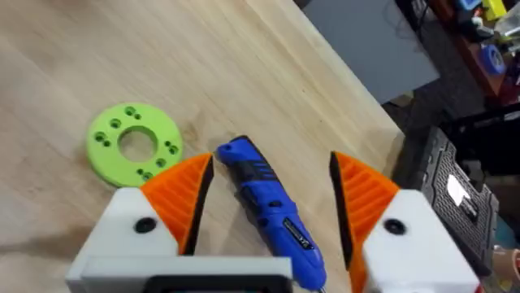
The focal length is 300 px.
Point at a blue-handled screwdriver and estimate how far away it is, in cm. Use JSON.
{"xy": [261, 190], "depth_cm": 33.9}
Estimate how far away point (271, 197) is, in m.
0.342
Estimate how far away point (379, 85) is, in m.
1.416
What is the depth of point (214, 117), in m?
0.371
